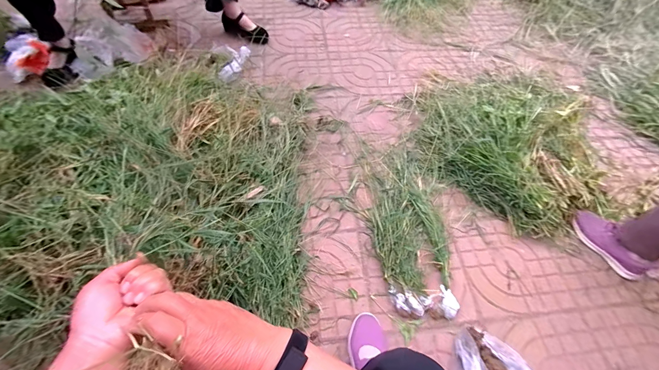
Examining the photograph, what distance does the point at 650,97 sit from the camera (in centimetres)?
131.7

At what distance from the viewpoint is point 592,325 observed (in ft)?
2.768

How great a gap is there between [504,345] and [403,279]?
0.973ft

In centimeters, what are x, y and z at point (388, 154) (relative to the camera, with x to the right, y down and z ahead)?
(22.4, -11.4, 109.5)

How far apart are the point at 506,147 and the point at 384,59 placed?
0.741 metres

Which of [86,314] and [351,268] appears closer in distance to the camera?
[86,314]

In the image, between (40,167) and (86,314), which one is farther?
(40,167)

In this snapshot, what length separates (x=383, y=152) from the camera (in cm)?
110.0

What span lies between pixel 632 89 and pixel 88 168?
85.62 inches

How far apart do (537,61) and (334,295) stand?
1.542m

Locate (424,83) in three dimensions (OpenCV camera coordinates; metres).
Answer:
(0.423, -0.454, 1.286)

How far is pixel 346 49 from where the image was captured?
4.824 ft

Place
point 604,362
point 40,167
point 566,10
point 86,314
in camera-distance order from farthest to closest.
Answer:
point 566,10 → point 604,362 → point 40,167 → point 86,314

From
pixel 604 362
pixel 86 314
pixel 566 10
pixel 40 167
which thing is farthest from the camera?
pixel 566 10

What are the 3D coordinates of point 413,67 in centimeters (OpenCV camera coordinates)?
(41.0, -57.3, 140.0)

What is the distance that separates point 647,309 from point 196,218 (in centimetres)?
132.9

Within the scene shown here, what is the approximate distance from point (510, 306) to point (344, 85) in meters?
1.038

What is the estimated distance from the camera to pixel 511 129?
100.8 centimetres

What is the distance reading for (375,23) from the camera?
1.565 metres

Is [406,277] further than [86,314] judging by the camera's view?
Yes

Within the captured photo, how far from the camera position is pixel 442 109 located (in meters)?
1.163

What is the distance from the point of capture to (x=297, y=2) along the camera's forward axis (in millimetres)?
1656

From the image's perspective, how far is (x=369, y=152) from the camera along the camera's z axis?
1098 mm
